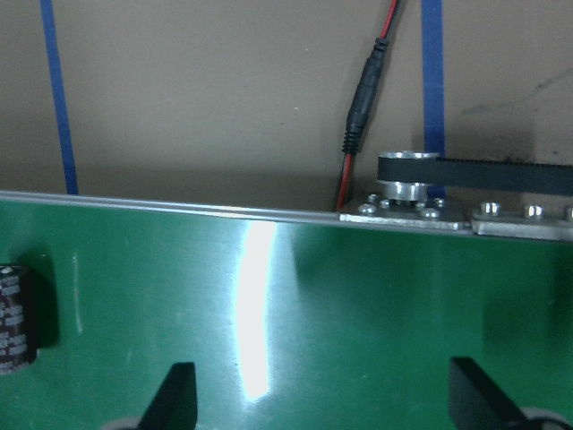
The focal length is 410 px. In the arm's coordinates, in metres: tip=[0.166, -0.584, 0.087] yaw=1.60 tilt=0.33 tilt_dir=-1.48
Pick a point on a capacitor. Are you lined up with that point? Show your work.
Capacitor: at (19, 333)
Going straight down, the gripper lands at: (331, 346)
Gap right in the picture ≈ -0.165 m
Gap up in the picture ≈ -0.006 m (measured parallel to the ground, though from here the point appears above the landing spot)
Picture right, in the arm's axes = (cos(yaw), sin(yaw)) = (cos(1.60), sin(1.60)) = (-0.029, 1.000)
Picture up, in the arm's axes = (-sin(yaw), cos(yaw)) = (-1.000, -0.029)
Move = gap right × picture right + gap up × picture up = -0.165 × (-0.029, 1.000) + (-0.006) × (-1.000, -0.029) = (0.011, -0.165) m
New position = tip + move = (0.166, -0.584) + (0.011, -0.165) = (0.177, -0.749) m
Distance to move = √(0.011² + (-0.165)²) = 0.165 m
Lined up (within 0.02 m)? 0.165 ≥ 0.02, so no
